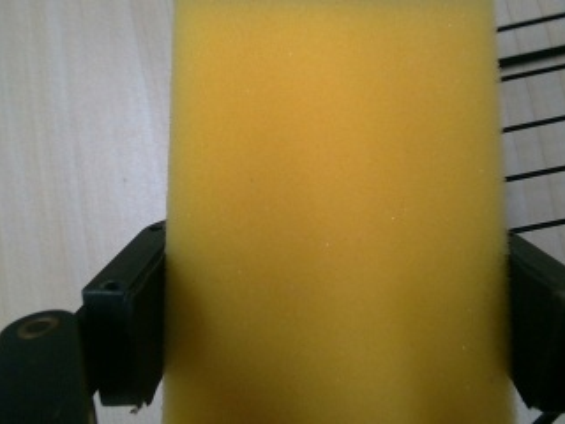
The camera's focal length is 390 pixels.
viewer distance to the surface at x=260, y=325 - 6.3 cm
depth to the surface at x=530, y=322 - 6.6 cm
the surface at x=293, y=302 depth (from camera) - 6.3 cm
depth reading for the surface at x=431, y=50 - 6.6 cm
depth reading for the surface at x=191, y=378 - 6.9 cm
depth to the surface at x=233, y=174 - 6.5 cm
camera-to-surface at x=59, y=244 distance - 18.0 cm
